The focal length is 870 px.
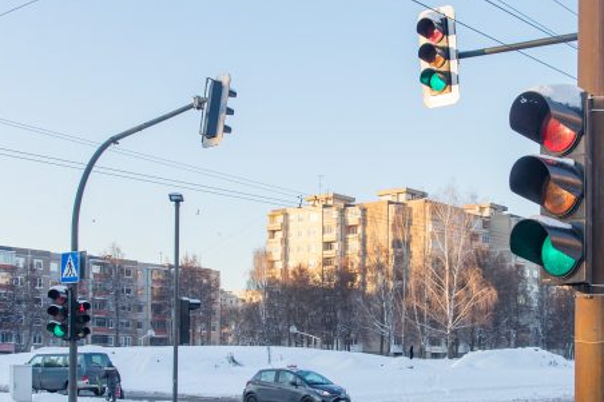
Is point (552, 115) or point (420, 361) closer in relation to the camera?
point (552, 115)

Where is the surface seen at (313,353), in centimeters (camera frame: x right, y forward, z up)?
(76, 5471, -968)

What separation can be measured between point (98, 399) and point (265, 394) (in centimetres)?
612

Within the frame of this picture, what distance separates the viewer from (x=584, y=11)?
566 cm

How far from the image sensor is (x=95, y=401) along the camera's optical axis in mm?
29096

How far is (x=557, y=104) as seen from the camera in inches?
209

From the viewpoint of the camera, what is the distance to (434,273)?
2382 inches

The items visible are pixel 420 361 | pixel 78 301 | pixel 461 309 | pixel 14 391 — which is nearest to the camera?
pixel 78 301

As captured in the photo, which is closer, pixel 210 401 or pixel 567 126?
pixel 567 126

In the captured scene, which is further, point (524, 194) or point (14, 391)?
point (14, 391)

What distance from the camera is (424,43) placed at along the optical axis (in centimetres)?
961

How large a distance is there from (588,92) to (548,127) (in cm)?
41

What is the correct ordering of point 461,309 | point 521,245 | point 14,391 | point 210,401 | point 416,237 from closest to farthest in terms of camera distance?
point 521,245 → point 14,391 → point 210,401 → point 461,309 → point 416,237

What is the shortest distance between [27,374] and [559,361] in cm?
3959

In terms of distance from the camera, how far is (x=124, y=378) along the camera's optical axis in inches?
1892

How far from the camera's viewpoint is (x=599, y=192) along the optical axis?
530cm

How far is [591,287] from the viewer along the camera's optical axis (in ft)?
17.1

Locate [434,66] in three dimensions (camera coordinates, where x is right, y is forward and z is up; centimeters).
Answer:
(149, 961, 150)

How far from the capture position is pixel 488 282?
228 feet

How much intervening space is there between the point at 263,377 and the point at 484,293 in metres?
32.5

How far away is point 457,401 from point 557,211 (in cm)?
2989

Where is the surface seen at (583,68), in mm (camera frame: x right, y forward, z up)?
(1869, 5652, 879)

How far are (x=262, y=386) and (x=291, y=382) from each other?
1444mm
